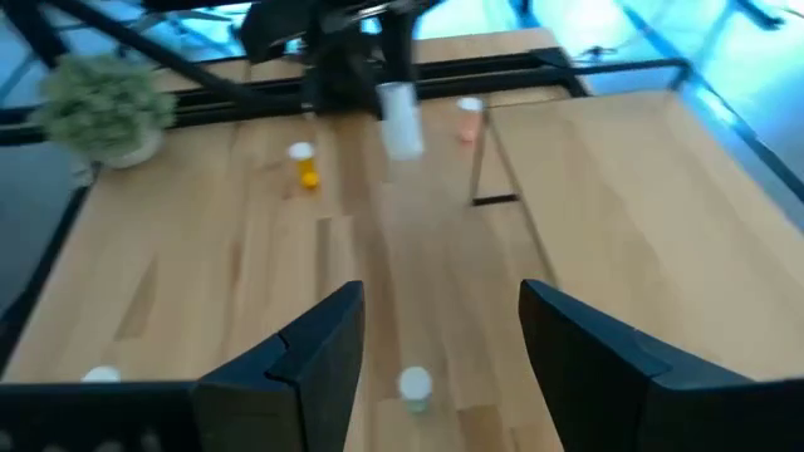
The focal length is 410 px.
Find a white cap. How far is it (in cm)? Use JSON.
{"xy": [415, 378], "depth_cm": 33.4}
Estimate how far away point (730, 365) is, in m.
0.248
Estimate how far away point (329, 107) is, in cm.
62.9
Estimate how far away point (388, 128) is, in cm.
34.0
